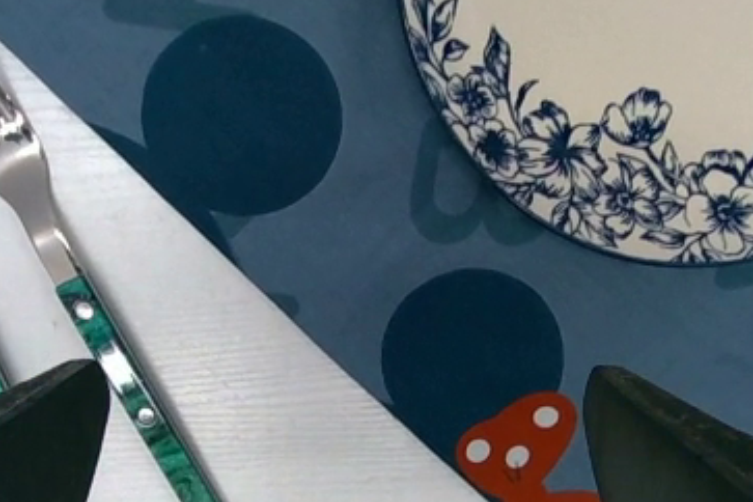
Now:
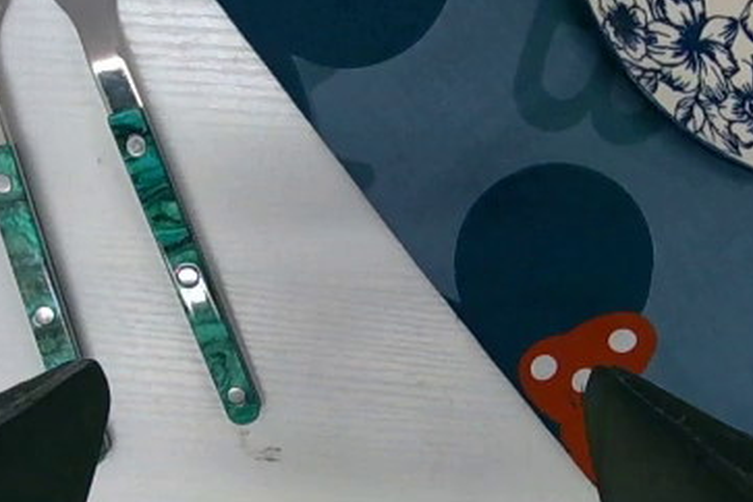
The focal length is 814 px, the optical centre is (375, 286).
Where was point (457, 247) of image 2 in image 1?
[383, 355]
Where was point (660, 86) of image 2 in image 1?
[535, 196]
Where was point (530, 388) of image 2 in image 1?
[469, 471]
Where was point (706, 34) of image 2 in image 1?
[572, 141]
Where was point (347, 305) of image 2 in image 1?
[293, 420]
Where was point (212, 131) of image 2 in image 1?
[150, 285]
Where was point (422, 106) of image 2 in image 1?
[332, 238]
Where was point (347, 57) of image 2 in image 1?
[259, 205]
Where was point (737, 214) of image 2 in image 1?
[630, 291]
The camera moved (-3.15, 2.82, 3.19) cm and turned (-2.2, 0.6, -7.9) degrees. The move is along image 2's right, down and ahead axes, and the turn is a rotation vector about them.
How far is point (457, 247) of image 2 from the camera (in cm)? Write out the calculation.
Match in image 1: (383, 355)
Lens distortion: small
With the camera's turn undone = (383, 355) rotated by (2.2, -0.6, 7.9) degrees = (367, 324)
Shift in x = 367 - 457 = -90 px
Pixels from centre = 367 - 375 = -8 px
Depth = (focal length × move right - pixels from centre × move ahead) / shift = (814 × (-3.15) - (-8) × 3.19) / (-90) = (-2564.1 - (-25.52)) / (-90) = -2538.58 / (-90) = 28.2 cm
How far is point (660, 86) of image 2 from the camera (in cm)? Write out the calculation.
Match in image 1: (535, 196)
Lens distortion: small
With the camera's turn undone = (535, 196) rotated by (2.2, -0.6, 7.9) degrees = (540, 187)
Shift in x = 540 - 660 = -120 px
Pixels from centre = 540 - 375 = 165 px
Depth = (focal length × move right - pixels from centre × move ahead) / shift = (814 × (-3.15) - 165 × 3.19) / (-120) = (-2564.1 - 526.35) / (-120) = -3090.45 / (-120) = 25.8 cm
